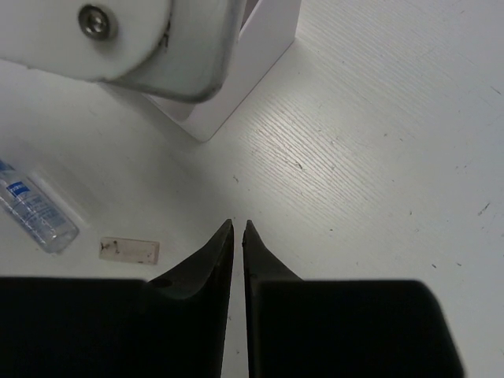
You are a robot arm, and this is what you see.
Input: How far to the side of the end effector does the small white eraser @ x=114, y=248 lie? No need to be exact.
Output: left 5 inches
